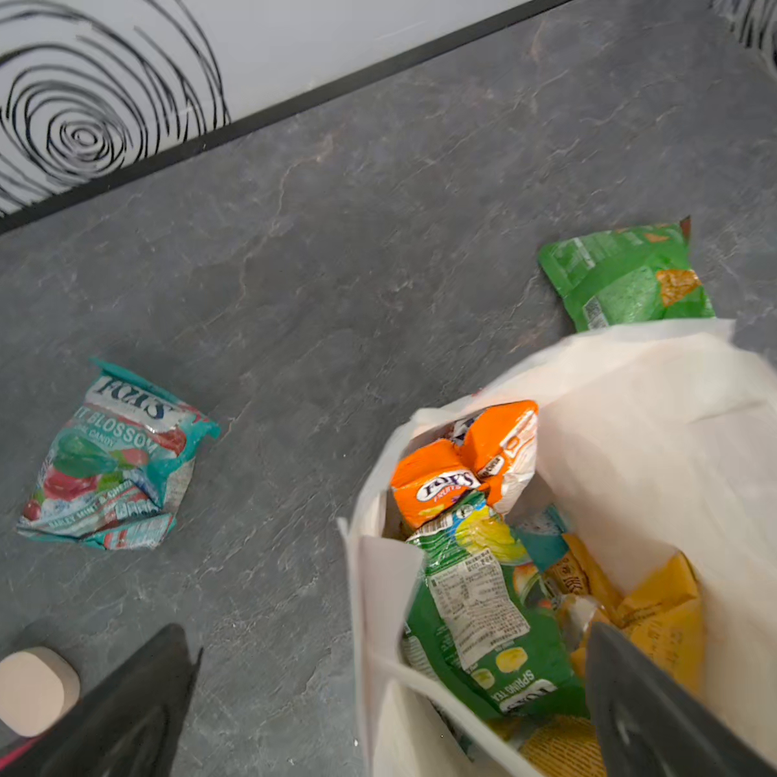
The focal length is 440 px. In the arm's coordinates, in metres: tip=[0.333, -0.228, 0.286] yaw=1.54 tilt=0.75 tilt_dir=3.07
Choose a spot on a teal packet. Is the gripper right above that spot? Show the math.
Teal packet: pixel (119, 462)
Spot straight below the gripper: (386, 611)
Gap right in the picture ≈ -0.193 m
Gap up in the picture ≈ 0.067 m
Picture right, in the arm's axes = (cos(yaw), sin(yaw)) = (cos(1.54), sin(1.54)) = (0.031, 1.000)
Picture up, in the arm's axes = (-sin(yaw), cos(yaw)) = (-1.000, 0.031)
Move = gap right × picture right + gap up × picture up = -0.193 × (0.031, 1.000) + 0.067 × (-1.000, 0.031) = (-0.073, -0.191) m
New position = tip + move = (0.333, -0.228) + (-0.073, -0.191) = (0.260, -0.419) m
Length of the move = √((-0.073)² + (-0.191)²) = 0.204 m
Lined up (within 0.02 m)? 0.204 ≥ 0.02, so no
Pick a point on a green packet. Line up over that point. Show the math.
Green packet: pixel (620, 273)
Spot straight below the gripper: (386, 611)
Gap right in the picture ≈ 0.205 m
Gap up in the picture ≈ 0.217 m
Picture right, in the arm's axes = (cos(yaw), sin(yaw)) = (cos(1.54), sin(1.54)) = (0.031, 1.000)
Picture up, in the arm's axes = (-sin(yaw), cos(yaw)) = (-1.000, 0.031)
Move = gap right × picture right + gap up × picture up = 0.205 × (0.031, 1.000) + 0.217 × (-1.000, 0.031) = (-0.211, 0.212) m
New position = tip + move = (0.333, -0.228) + (-0.211, 0.212) = (0.122, -0.016) m
Length of the move = √((-0.211)² + 0.212²) = 0.299 m
Lined up before the move (within 0.02 m)? 0.299 ≥ 0.02, so no
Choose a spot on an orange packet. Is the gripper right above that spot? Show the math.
Orange packet: pixel (434, 478)
Spot straight below the gripper: (386, 611)
Gap right in the picture ≈ 0.033 m
Gap up in the picture ≈ 0.049 m
Picture right, in the arm's axes = (cos(yaw), sin(yaw)) = (cos(1.54), sin(1.54)) = (0.031, 1.000)
Picture up, in the arm's axes = (-sin(yaw), cos(yaw)) = (-1.000, 0.031)
Move = gap right × picture right + gap up × picture up = 0.033 × (0.031, 1.000) + 0.049 × (-1.000, 0.031) = (-0.048, 0.035) m
New position = tip + move = (0.333, -0.228) + (-0.048, 0.035) = (0.285, -0.193) m
Length of the move = √((-0.048)² + 0.035²) = 0.059 m
Lined up (within 0.02 m)? 0.059 ≥ 0.02, so no
